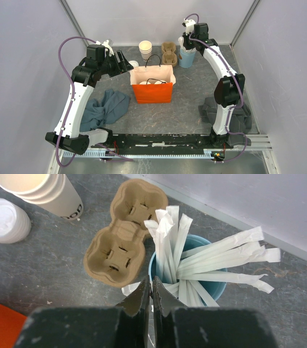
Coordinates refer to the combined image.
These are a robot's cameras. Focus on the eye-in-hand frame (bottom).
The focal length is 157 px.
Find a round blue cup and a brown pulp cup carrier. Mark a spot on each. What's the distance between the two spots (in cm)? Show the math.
Round blue cup: pixel (213, 286), depth: about 22.2 cm
Brown pulp cup carrier: pixel (123, 239), depth: about 30.2 cm
Gap across the image: about 16.3 cm
Depth gap = 30.2 - 22.2 = 8.0 cm
Total distance = sqrt(gap across the image^2 + depth gap^2) = sqrt(16.3^2 + 8.0^2) = 18.2 cm
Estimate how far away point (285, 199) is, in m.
0.283
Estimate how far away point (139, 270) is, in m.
0.296
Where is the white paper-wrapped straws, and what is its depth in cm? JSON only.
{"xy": [217, 250], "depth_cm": 19.4}
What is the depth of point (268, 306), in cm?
36.1
